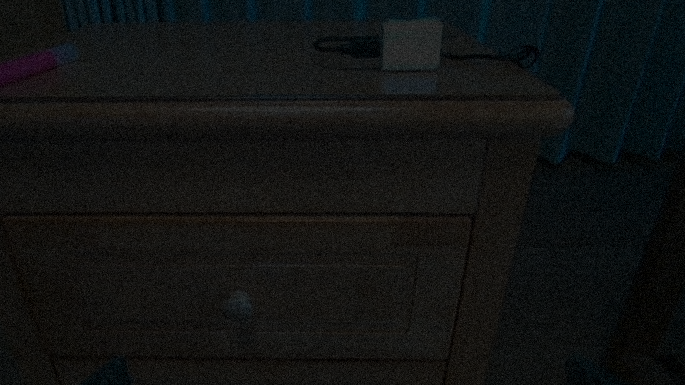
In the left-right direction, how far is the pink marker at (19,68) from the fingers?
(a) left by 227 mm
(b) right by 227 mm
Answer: (a) left by 227 mm
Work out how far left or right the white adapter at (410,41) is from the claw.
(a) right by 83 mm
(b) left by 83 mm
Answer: (a) right by 83 mm
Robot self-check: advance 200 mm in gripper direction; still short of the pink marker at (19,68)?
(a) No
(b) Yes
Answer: (b) Yes
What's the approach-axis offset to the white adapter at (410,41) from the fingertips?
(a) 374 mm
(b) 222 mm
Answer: (a) 374 mm
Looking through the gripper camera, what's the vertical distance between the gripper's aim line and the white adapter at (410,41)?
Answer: Up by 4 mm
